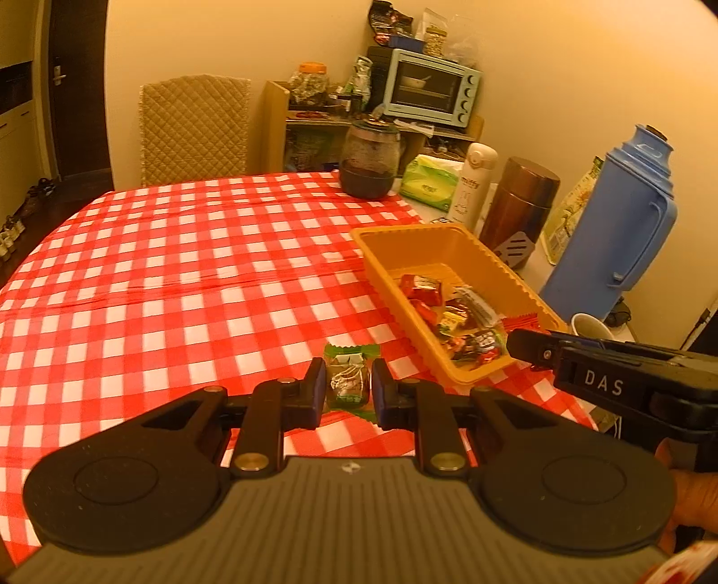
<question>For the log: distance between the point at (487, 21) and the point at (264, 401)?
a. 68.9 cm
b. 167.1 cm
c. 44.2 cm
d. 107.3 cm</question>
<answer>b.</answer>
<question>what depth is the point at (572, 38) at
a. 72.5 cm
b. 35.9 cm
c. 146.5 cm</question>
<answer>a.</answer>
<question>What is the distance between the camera and the point at (487, 21)?
a. 179.2 cm
b. 105.5 cm</question>
<answer>b.</answer>
<question>From the camera, how far is the point at (287, 330)?
a. 20.7 cm
b. 39.5 cm
c. 10.8 cm
d. 5.7 cm</question>
<answer>b.</answer>
<question>Which is closer to the camera if you compare the point at (269, 370) and the point at (264, 401)?
a. the point at (269, 370)
b. the point at (264, 401)</question>
<answer>b.</answer>
